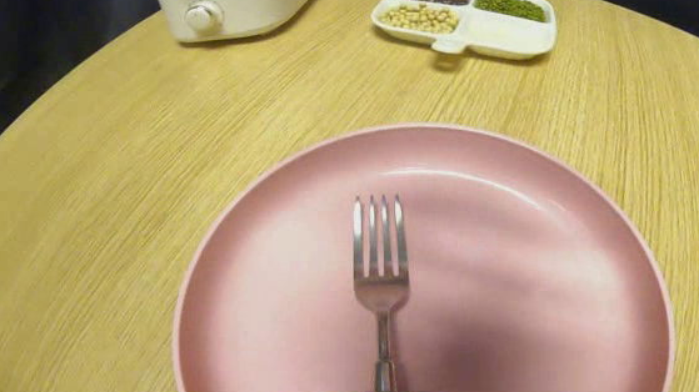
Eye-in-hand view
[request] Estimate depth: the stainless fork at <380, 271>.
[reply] 17.5 cm.
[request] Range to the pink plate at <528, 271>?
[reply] 16.7 cm.
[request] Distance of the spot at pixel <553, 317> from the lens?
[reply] 15.1 cm.
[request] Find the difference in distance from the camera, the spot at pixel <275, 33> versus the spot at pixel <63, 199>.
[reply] 10.8 cm.
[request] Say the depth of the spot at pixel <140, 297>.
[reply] 18.7 cm.
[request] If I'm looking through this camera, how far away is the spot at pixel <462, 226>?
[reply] 18.7 cm.
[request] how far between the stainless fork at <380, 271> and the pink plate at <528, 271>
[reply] 6.6 cm.
